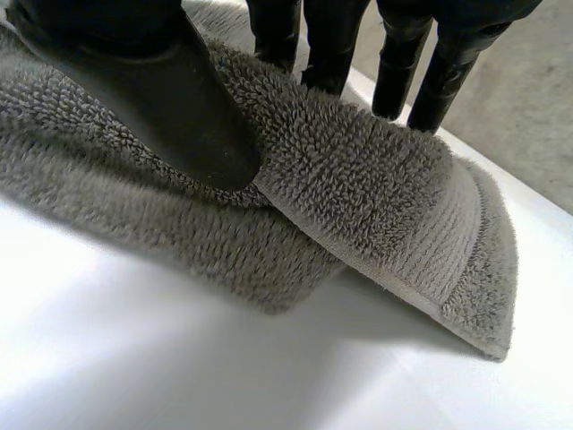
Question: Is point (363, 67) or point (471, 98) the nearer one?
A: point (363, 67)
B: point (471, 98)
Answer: B

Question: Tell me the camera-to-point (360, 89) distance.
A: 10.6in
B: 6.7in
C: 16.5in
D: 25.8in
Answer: D

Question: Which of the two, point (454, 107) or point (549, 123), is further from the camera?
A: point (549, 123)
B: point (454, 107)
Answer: B

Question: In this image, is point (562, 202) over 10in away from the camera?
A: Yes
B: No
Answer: A

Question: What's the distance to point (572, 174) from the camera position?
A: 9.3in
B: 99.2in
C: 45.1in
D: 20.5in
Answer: D

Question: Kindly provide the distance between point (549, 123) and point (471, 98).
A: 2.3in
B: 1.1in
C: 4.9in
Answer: C

